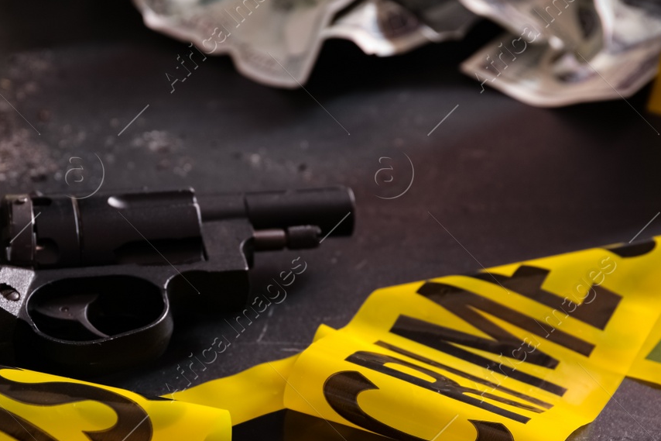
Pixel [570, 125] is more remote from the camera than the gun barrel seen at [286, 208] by 9.1 centimetres.
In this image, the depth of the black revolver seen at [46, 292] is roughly 39.9 centimetres.
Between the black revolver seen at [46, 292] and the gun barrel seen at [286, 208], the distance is 8.0 centimetres.
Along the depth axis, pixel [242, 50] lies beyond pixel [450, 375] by 16.2 centimetres.
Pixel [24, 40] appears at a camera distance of 57.6 centimetres.
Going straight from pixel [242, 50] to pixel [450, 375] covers 21.0 centimetres.
